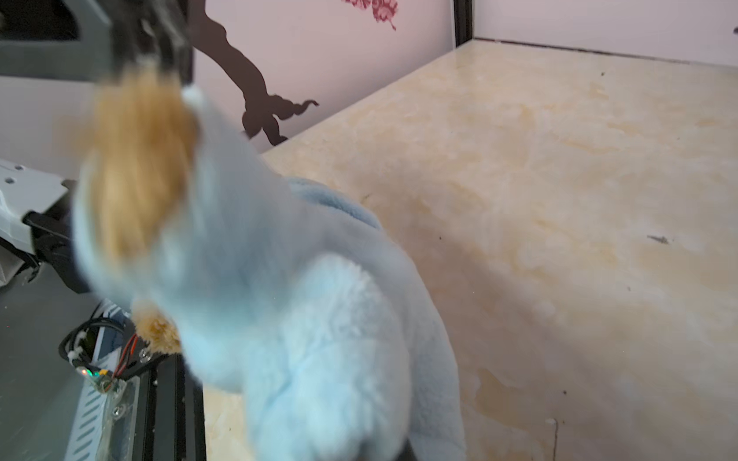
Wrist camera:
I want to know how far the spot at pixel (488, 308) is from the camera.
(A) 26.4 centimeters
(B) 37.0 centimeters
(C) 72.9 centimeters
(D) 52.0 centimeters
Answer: (A)
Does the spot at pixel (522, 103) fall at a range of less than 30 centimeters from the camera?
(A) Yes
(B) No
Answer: (B)
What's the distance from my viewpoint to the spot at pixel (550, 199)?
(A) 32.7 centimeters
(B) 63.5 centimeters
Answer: (A)
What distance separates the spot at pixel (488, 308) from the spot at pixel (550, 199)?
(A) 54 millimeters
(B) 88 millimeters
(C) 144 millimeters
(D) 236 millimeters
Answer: (C)
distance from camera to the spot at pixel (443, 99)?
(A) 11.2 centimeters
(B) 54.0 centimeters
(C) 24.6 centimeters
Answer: (B)
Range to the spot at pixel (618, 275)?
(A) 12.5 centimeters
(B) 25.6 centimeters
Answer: (B)
